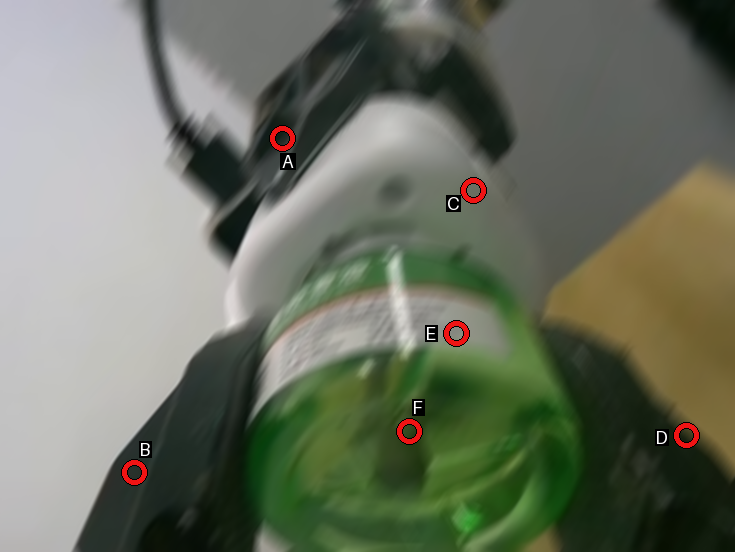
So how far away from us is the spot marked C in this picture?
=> 3.8 inches
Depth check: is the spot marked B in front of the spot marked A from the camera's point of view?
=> Yes
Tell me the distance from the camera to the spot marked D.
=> 2.5 inches
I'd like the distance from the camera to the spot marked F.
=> 2.7 inches
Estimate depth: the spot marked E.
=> 2.7 inches
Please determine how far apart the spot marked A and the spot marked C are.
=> 1.7 inches
